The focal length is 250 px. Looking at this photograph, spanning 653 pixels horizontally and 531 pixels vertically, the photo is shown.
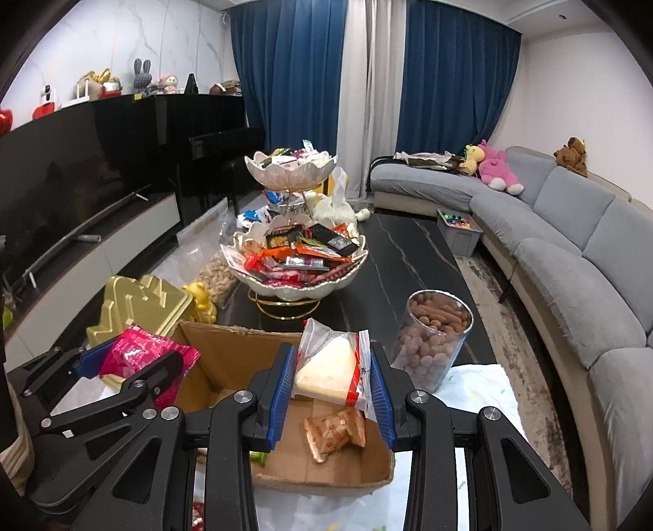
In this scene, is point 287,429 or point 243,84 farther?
point 243,84

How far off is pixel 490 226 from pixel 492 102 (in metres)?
1.681

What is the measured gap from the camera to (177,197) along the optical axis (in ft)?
4.561

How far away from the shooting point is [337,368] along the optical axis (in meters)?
0.112

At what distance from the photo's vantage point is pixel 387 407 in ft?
0.240

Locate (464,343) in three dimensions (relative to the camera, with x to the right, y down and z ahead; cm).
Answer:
(27.0, 12.6, 44.5)

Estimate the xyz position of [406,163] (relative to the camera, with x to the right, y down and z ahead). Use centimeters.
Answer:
(61.0, -94.1, 179.5)

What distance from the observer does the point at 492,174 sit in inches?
66.09

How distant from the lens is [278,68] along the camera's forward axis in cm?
176.4

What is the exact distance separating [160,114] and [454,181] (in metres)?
2.149

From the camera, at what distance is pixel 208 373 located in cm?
31.2

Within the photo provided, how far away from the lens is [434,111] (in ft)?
6.176

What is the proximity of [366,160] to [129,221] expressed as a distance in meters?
2.059

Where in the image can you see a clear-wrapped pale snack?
(326, 365)

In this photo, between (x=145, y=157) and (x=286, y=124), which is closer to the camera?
(x=145, y=157)

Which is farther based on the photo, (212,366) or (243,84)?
(243,84)

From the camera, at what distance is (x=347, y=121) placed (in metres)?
2.025

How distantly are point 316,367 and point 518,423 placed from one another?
410mm
